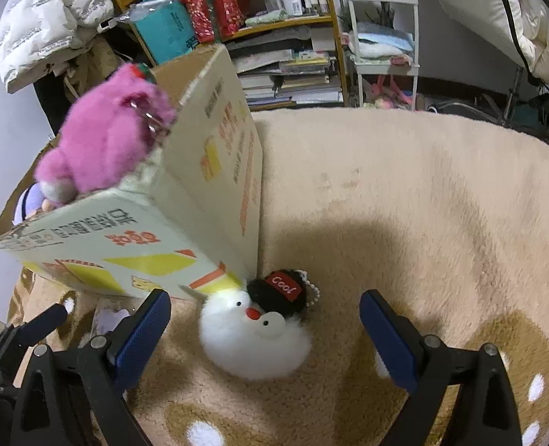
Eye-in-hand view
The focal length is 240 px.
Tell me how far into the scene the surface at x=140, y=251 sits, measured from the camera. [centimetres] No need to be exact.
9
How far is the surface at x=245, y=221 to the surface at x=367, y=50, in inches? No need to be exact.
26
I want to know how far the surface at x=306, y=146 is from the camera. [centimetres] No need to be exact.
21
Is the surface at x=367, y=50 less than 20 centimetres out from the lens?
No.
